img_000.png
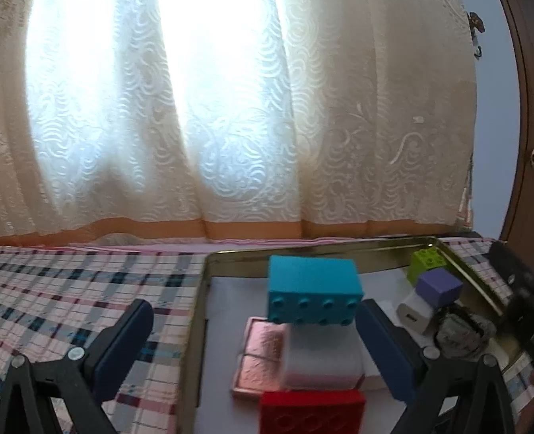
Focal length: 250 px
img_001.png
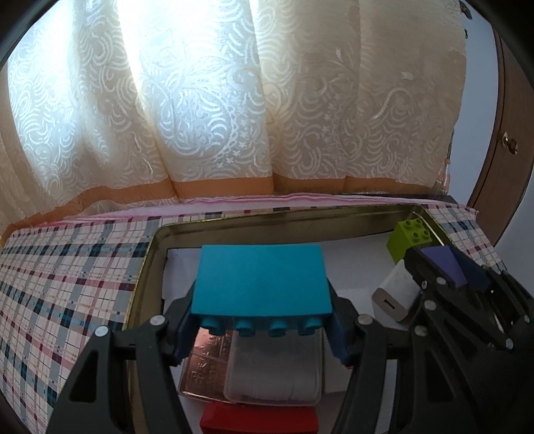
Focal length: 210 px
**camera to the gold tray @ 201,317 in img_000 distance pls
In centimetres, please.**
19.5 centimetres

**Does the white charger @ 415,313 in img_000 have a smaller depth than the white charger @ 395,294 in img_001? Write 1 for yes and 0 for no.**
0

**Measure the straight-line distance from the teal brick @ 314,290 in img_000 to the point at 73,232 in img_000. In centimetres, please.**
41.1 centimetres

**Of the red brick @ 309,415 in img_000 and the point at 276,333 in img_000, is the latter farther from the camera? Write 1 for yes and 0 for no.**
1

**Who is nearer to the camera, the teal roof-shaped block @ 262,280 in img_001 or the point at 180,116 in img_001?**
the teal roof-shaped block @ 262,280 in img_001

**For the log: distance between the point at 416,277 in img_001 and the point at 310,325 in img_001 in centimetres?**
8.6 centimetres

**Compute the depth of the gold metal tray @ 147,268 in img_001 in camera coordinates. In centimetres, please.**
14.4 centimetres

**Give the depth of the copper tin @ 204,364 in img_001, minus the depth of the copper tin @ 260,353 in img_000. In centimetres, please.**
-5.1 centimetres

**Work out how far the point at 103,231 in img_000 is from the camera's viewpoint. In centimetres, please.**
35.8 centimetres

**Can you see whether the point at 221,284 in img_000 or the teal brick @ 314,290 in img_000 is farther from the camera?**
the point at 221,284 in img_000

